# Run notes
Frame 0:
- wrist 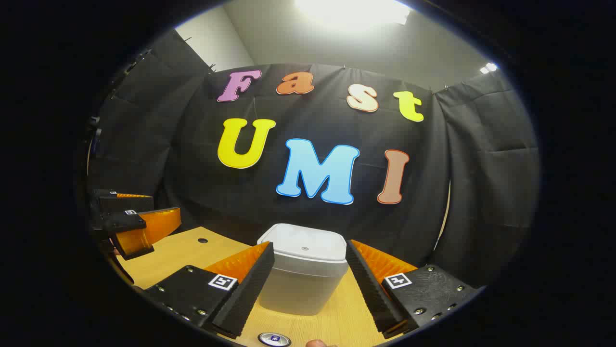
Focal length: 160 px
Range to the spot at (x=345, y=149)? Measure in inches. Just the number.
26.1
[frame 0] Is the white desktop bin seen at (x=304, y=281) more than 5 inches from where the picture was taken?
Yes.
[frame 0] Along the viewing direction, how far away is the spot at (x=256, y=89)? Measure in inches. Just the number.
28.6
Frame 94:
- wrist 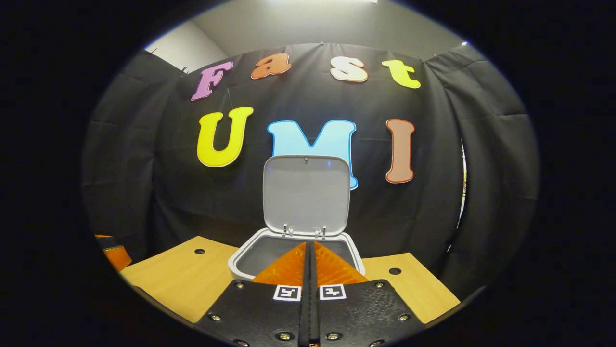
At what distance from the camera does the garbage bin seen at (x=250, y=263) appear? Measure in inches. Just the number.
9.1
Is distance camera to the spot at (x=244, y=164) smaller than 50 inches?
Yes.
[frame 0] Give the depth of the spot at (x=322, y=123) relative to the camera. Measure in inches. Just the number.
27.1
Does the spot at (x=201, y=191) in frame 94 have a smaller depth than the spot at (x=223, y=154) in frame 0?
Yes.
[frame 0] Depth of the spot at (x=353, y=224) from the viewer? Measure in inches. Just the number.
26.3
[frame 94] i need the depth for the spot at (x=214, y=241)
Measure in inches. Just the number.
24.7
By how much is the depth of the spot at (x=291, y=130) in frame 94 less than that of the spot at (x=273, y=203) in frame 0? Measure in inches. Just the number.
5.3
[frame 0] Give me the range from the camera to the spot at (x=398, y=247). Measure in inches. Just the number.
25.7
